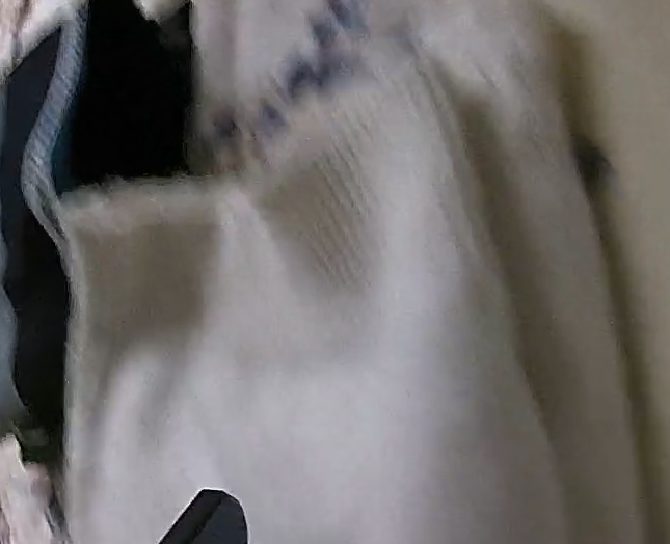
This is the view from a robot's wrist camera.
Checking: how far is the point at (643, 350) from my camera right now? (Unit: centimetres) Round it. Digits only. 17
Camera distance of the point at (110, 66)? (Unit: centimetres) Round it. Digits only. 35
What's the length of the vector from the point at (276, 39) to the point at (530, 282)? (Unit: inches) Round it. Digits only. 8
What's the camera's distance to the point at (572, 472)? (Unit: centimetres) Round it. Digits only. 16
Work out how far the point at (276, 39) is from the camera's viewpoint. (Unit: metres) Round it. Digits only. 0.32
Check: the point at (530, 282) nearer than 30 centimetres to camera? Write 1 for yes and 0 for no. 1
